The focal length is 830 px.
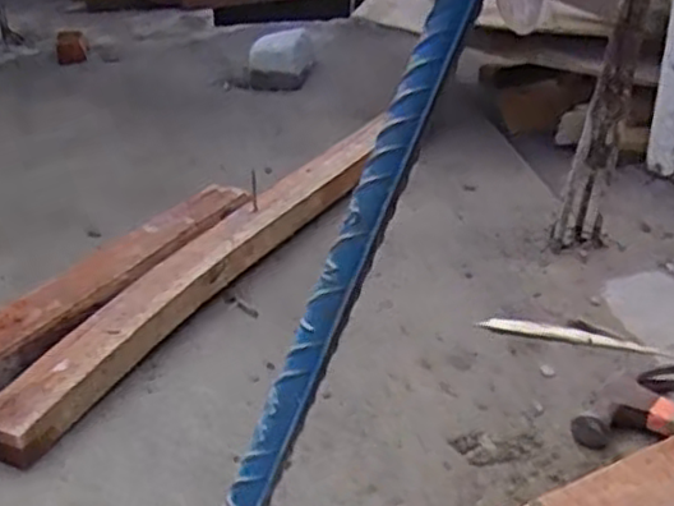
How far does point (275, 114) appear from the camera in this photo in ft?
4.756

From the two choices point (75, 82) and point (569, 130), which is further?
point (75, 82)

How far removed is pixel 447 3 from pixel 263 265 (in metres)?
0.620

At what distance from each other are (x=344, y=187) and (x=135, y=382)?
0.430 m

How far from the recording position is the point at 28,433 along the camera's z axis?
681 millimetres

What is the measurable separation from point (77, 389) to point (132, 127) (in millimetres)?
748

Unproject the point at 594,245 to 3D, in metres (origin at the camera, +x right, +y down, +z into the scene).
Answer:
(0.292, -0.009, 0.978)

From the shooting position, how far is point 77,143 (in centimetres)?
134.7

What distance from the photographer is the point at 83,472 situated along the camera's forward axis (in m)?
0.684

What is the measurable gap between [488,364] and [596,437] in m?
0.130

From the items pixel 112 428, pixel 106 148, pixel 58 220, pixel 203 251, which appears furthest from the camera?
pixel 106 148

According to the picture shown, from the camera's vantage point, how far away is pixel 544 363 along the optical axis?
812mm

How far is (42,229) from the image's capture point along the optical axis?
44.26 inches

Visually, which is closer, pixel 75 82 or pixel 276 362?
pixel 276 362

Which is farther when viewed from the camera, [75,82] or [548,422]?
[75,82]

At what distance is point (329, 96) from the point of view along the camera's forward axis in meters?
1.513

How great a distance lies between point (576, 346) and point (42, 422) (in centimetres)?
50.3

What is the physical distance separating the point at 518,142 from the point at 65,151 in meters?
0.728

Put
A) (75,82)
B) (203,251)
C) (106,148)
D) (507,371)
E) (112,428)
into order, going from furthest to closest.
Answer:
(75,82)
(106,148)
(203,251)
(507,371)
(112,428)

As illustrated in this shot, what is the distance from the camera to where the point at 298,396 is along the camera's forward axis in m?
0.414

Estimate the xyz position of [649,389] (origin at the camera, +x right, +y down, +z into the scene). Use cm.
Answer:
(27.4, 12.0, 76.7)

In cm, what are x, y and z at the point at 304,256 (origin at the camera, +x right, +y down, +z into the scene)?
(-4.1, 0.4, 100.8)

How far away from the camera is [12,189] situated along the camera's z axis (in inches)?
47.39
